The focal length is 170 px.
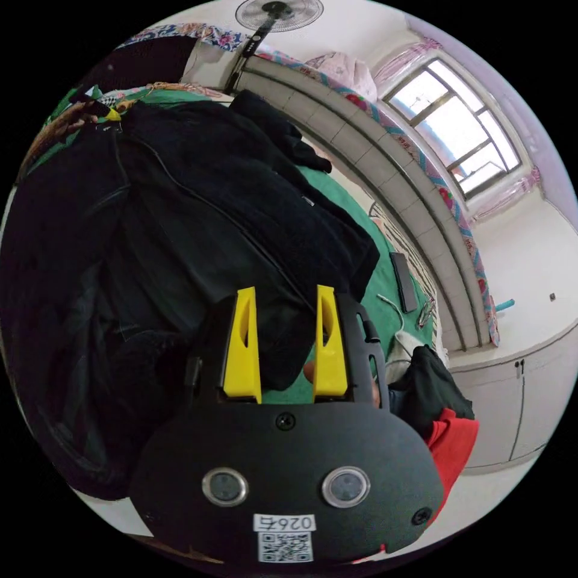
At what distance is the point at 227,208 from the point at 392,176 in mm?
1242

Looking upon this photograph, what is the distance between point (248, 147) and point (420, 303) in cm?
68.9

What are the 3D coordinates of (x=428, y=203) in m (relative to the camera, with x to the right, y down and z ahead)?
(0.965, -0.622, 0.861)

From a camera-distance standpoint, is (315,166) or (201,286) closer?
(201,286)

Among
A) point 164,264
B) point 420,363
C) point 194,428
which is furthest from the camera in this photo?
point 420,363

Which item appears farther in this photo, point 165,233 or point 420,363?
point 420,363

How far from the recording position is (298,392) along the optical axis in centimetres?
21.8

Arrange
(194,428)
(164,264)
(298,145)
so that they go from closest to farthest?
(194,428) → (164,264) → (298,145)

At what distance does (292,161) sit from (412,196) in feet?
3.390

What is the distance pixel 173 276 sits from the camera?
0.168 metres

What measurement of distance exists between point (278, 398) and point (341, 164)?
4.604 ft

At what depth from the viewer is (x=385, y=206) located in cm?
106.2

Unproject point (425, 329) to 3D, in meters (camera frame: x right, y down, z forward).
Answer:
(0.485, 0.135, 0.487)

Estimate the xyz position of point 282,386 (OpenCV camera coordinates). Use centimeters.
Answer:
(-1.1, 11.8, 19.4)

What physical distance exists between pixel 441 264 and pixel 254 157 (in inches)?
61.13

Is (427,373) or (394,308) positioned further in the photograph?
(394,308)

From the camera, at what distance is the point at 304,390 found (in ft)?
0.735

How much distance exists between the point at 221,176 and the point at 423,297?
0.719 meters

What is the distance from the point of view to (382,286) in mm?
407

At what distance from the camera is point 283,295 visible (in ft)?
0.745

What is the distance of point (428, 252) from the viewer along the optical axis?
1089mm

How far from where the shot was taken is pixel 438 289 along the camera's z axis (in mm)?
1233

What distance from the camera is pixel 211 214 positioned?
0.204 metres
